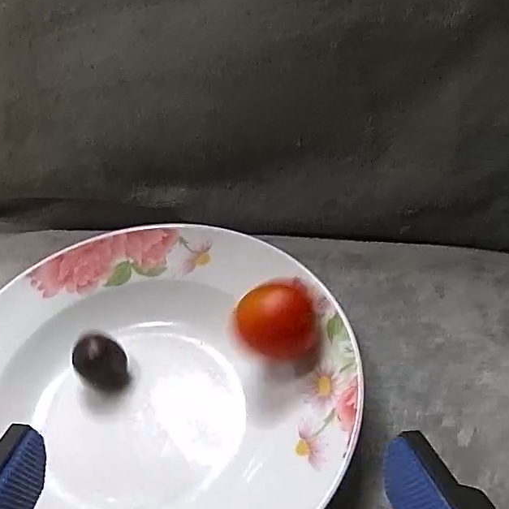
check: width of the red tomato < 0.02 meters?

no

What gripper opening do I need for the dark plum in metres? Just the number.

0.029

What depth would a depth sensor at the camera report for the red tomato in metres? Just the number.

0.179

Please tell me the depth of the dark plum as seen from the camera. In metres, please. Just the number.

0.206

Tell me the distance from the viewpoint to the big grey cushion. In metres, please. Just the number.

0.201

